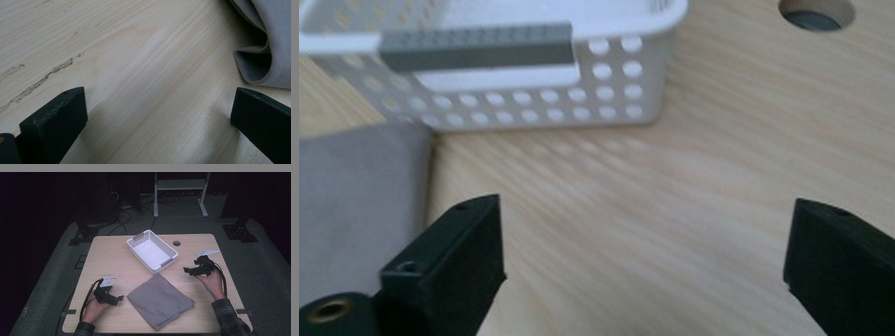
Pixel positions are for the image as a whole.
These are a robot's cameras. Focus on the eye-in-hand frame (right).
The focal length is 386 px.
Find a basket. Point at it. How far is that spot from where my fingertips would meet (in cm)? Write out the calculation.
Where the fingertips would meet: pixel (636, 211), depth ≈ 11.2 cm
Basket: pixel (498, 48), depth ≈ 15.3 cm
Forward = object depth - fingertip depth = 15.3 - 11.2 = 4.1 cm
Right of the fingertips ≈ -5.2 cm
Down from the fingertips ≈ -6.2 cm
Distance = √(forward² + right² + down²) = √(4.1² + (-5.2)² + (-6.2)²) = 9.1 cm
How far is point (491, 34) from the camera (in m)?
0.153
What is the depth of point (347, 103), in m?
0.247
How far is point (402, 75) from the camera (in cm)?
17.5
